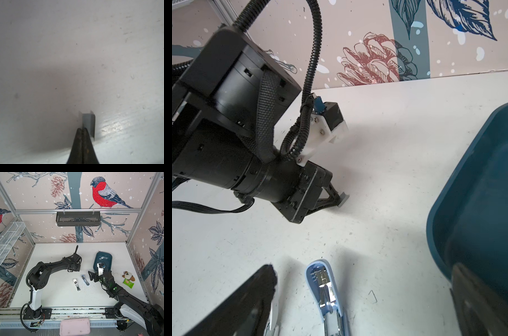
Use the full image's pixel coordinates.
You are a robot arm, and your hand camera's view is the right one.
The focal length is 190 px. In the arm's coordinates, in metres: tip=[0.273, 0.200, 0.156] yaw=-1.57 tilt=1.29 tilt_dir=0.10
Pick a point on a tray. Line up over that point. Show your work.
Tray: at (459, 174)
Spot straight below the gripper: (406, 323)
Offset right in the picture ≈ 0.086 m
Offset up in the picture ≈ 0.107 m
Picture right, in the arm's axes = (cos(yaw), sin(yaw)) = (cos(-1.57), sin(-1.57)) = (0.001, -1.000)
Picture up, in the arm's axes = (-sin(yaw), cos(yaw)) = (1.000, 0.001)
Move = offset right × picture right + offset up × picture up = 0.086 × (0.001, -1.000) + 0.107 × (1.000, 0.001) = (0.107, -0.086) m
Target = tip + move = (0.273, 0.200) + (0.107, -0.086) = (0.380, 0.114) m
Distance to move = √(0.107² + (-0.086)²) = 0.137 m
Lined up to begin with (within 0.02 m)? 0.137 ≥ 0.02, so no
